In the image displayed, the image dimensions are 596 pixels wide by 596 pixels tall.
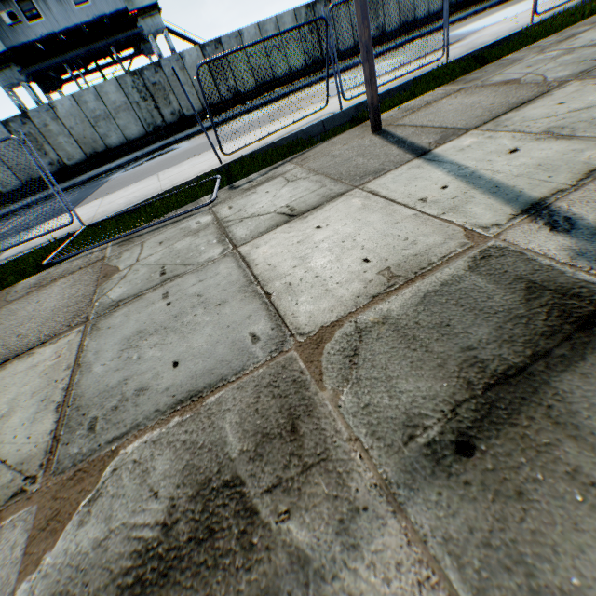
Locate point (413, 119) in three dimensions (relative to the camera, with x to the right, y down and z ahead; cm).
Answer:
(222, -344, 575)

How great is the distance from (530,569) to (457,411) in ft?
2.07

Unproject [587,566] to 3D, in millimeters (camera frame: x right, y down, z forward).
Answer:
(1041, 968, 1073)

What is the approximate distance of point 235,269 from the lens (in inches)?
137

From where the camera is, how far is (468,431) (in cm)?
151

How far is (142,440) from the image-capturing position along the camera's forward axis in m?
2.08

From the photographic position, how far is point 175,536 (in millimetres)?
1554

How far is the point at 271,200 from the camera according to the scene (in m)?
4.80

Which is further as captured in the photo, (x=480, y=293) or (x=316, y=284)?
(x=316, y=284)

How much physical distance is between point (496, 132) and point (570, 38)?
18.3ft

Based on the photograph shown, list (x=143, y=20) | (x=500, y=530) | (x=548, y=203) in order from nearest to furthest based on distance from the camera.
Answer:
(x=500, y=530), (x=548, y=203), (x=143, y=20)

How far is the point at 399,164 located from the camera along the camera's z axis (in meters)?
4.33

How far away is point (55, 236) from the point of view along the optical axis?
7.60 m

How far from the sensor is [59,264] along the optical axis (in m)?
5.68

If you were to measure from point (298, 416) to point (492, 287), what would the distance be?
1.64 m

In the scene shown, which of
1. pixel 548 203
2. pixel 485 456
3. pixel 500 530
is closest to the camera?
pixel 500 530

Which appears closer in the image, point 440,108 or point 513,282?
point 513,282

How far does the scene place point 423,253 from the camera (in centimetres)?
266

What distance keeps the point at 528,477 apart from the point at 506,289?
4.08ft

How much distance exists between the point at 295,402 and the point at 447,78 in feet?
30.7

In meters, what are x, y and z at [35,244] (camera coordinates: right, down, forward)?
(-6.65, -1.36, 7.56)

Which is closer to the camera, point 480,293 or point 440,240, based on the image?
point 480,293

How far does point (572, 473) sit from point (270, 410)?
1.51 m
